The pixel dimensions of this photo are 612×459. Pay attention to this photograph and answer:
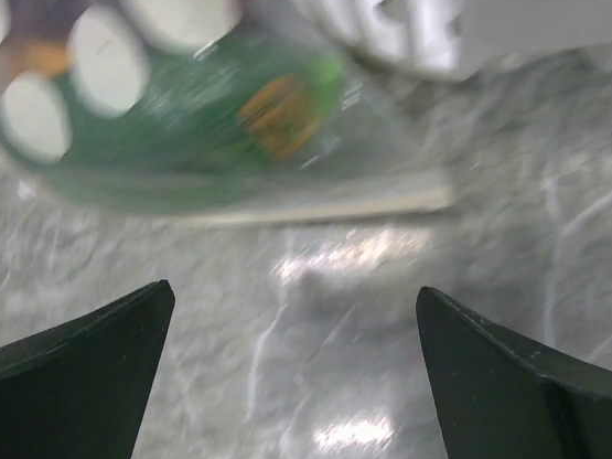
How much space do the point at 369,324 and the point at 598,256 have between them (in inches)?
4.09

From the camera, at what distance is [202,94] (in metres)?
0.129

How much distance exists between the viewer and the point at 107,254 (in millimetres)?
257

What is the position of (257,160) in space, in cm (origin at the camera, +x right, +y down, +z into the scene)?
(-1.6, -2.3, 14.8)

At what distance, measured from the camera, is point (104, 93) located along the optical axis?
0.139 metres

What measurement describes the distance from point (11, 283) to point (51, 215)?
0.054 m

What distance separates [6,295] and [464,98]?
29.9 cm

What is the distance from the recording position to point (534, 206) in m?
0.191

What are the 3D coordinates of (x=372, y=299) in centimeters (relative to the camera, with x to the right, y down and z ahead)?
(3.2, 3.4, 20.9)

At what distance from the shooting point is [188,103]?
0.430 feet

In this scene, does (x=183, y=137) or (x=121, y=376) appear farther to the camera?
(x=183, y=137)

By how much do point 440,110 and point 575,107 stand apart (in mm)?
57

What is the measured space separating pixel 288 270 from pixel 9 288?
193 mm

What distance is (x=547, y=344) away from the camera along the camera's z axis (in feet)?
0.608

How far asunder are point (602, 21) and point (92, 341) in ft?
0.584

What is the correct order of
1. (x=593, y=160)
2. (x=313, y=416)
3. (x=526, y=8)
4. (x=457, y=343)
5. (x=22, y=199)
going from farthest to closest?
1. (x=22, y=199)
2. (x=313, y=416)
3. (x=593, y=160)
4. (x=526, y=8)
5. (x=457, y=343)

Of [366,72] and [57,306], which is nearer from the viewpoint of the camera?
[366,72]

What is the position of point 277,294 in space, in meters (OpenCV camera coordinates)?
(-0.015, 0.034, 0.224)

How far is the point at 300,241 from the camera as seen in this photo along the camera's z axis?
22.2 cm

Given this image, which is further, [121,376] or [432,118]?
[432,118]

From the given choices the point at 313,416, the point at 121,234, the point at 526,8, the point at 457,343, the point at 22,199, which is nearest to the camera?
the point at 457,343

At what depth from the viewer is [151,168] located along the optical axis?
0.509 ft

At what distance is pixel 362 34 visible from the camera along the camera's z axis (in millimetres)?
199
